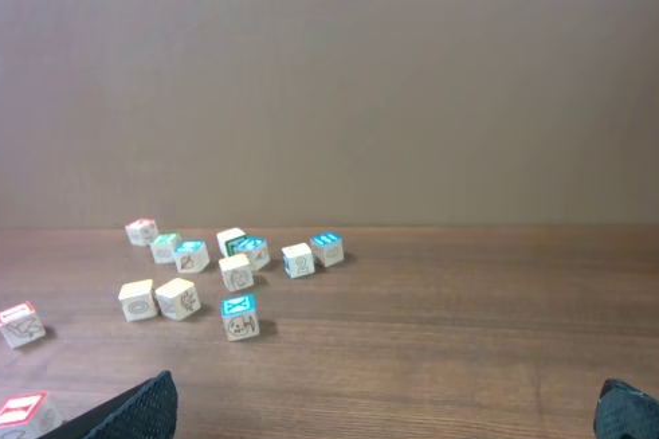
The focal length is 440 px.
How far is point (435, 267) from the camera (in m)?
0.53
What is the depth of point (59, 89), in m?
0.62
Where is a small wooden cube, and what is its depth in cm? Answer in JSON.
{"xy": [177, 296], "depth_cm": 44.7}
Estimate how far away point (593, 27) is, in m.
0.51
